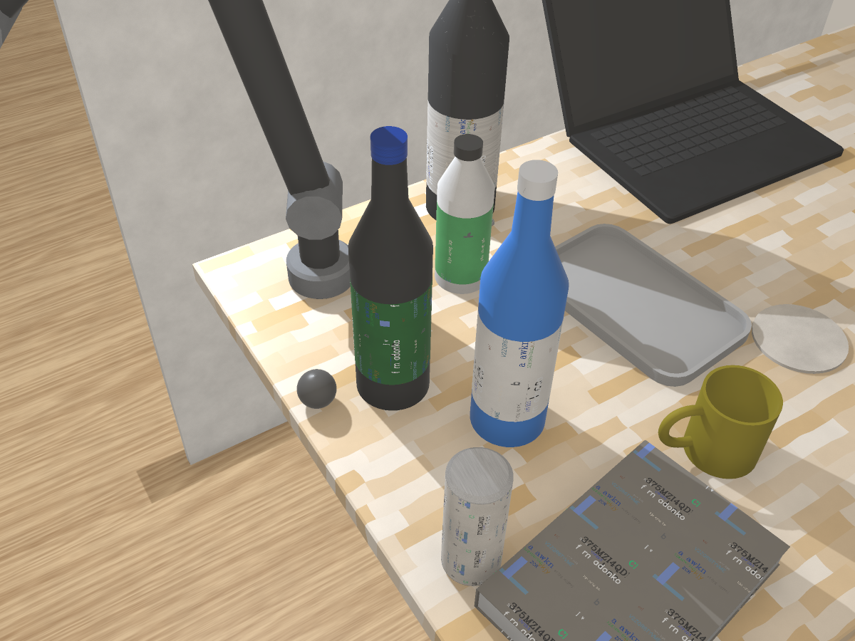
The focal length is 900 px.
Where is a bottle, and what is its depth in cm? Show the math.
Pixel: (464, 218)
Opposite edges: (437, 213), (492, 214)
Apparent span = sqrt((492 - 437)^2 + (214 - 213)^2) = 55 px
Actual span ≈ 5.9 cm
Depth = focal length * actual span / apparent span = 900 * 5.9 / 55 = 96.5 cm
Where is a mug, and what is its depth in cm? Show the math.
Pixel: (721, 434)
Opposite edges: (694, 464), (759, 372)
Apparent span = sqrt((759 - 694)^2 + (464 - 372)^2) = 113 px
Actual span ≈ 10.7 cm
Depth = focal length * actual span / apparent span = 900 * 10.7 / 113 = 85.2 cm
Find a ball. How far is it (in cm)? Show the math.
Pixel: (316, 389)
Opposite edges: (302, 402), (330, 374)
Apparent span = sqrt((330 - 302)^2 + (402 - 374)^2) = 40 px
Actual span ≈ 3.9 cm
Depth = focal length * actual span / apparent span = 900 * 3.9 / 40 = 87.8 cm
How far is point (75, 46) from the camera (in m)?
1.18
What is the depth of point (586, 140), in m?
1.23
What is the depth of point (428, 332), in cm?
86.3
